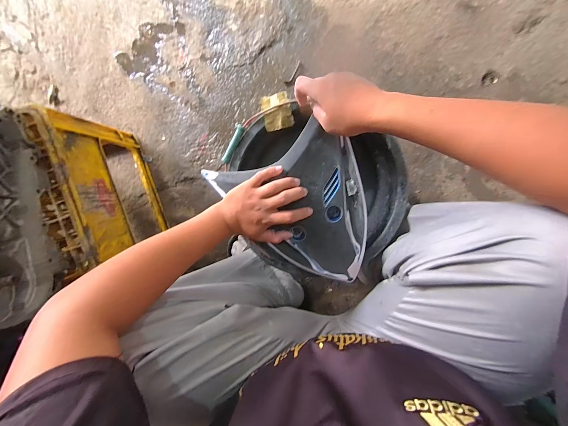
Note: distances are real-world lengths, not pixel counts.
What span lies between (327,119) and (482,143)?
0.19m

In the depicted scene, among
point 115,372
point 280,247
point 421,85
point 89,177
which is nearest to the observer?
point 115,372

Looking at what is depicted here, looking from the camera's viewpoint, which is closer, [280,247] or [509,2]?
[280,247]

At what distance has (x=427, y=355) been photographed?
263 mm

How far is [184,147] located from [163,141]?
75 millimetres

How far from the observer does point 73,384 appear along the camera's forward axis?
0.685 ft

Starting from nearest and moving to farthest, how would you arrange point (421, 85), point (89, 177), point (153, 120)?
point (89, 177) < point (421, 85) < point (153, 120)

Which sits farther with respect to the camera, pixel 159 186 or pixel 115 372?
pixel 159 186

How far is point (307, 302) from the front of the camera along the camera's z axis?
2.362ft

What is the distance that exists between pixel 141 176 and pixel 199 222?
1.545ft

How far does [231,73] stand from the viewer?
0.70 m

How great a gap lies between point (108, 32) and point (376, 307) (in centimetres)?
103.5

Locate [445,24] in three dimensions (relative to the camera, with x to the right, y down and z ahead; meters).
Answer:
(0.404, -0.473, 0.613)

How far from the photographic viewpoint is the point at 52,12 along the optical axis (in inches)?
29.34

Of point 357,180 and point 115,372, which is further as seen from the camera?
point 357,180

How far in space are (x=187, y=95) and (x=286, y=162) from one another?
0.52 meters

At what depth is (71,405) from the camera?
197 millimetres

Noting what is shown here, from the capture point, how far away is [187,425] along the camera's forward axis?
0.31 m

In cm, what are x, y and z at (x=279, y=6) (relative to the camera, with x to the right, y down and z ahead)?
(-1.3, -56.3, 66.5)

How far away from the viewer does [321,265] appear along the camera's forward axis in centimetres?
45.5

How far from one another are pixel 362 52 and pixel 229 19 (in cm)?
38.3

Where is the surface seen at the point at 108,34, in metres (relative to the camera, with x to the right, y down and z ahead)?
(-0.528, -0.537, 0.737)

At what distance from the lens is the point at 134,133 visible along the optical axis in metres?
0.76
